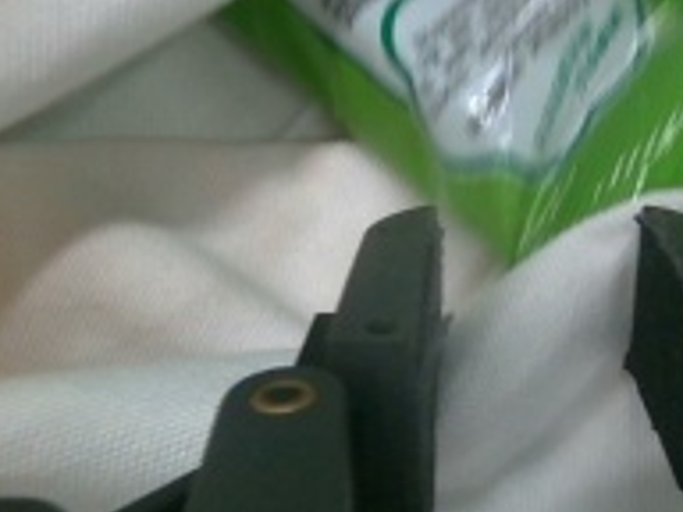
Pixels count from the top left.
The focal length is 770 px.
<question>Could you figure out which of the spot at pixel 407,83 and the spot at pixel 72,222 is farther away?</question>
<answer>The spot at pixel 72,222 lies farther out.</answer>
